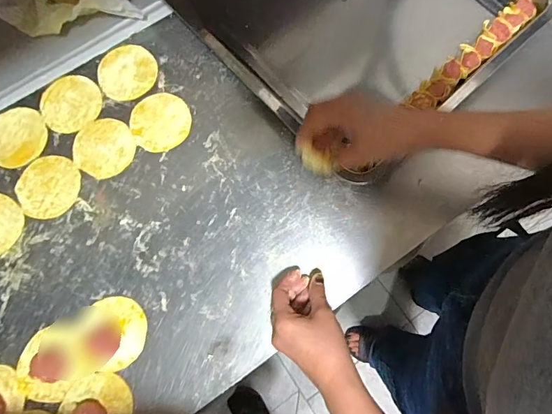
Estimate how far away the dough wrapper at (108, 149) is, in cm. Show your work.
Edges: (72, 149), (136, 149)
Physical span ≈ 8.7 cm
Span in the image = 136 - 72 = 64 px
Focal length ≈ 400 px
Distance = focal length * physical span / span in the image = 400 * 8.7 / 64 = 54.4 cm
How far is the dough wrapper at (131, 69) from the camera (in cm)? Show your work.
Edges: (97, 73), (158, 73)
Physical span ≈ 8.7 cm
Span in the image = 158 - 97 = 61 px
Distance = focal length * physical span / span in the image = 400 * 8.7 / 61 = 57.0 cm
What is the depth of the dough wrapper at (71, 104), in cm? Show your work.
Edges: (39, 104), (103, 104)
Physical span ≈ 8.9 cm
Span in the image = 103 - 39 = 64 px
Distance = focal length * physical span / span in the image = 400 * 8.9 / 64 = 55.6 cm
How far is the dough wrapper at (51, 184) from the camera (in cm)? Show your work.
Edges: (14, 188), (81, 187)
Physical span ≈ 8.8 cm
Span in the image = sqrt((81 - 14)^2 + (188 - 187)^2) = 67 px
Distance = focal length * physical span / span in the image = 400 * 8.8 / 67 = 52.5 cm
